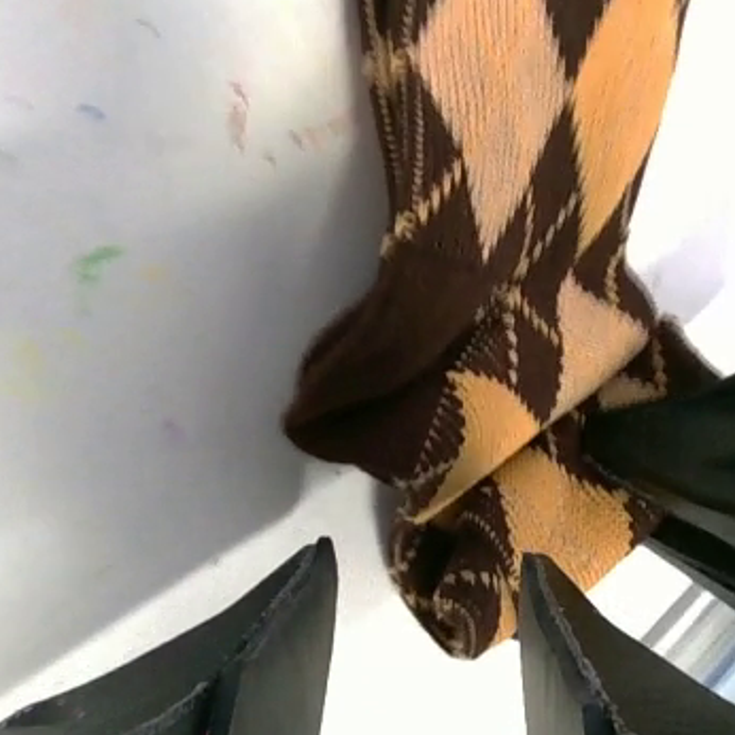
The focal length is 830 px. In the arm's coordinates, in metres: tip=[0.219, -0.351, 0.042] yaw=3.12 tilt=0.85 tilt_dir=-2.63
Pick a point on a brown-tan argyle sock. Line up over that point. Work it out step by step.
Brown-tan argyle sock: pixel (517, 69)
Going straight down, the gripper lands at: (328, 505)
Offset right in the image ≈ 0.029 m
Offset up in the image ≈ 0.080 m
Image right, in the arm's axes = (cos(yaw), sin(yaw)) = (cos(3.12), sin(3.12)) = (-1.000, 0.022)
Image up, in the arm's axes = (-sin(yaw), cos(yaw)) = (-0.022, -1.000)
Move = offset right · image right + offset up · image up = 0.029 · (-1.000, 0.022) + 0.080 · (-0.022, -1.000) = (-0.031, -0.079) m
Target = tip + move = (0.219, -0.351) + (-0.031, -0.079) = (0.188, -0.430) m
Length of the move = √((-0.031)² + (-0.079)²) = 0.085 m
Lined up already (within 0.02 m)? 0.085 ≥ 0.02, so no
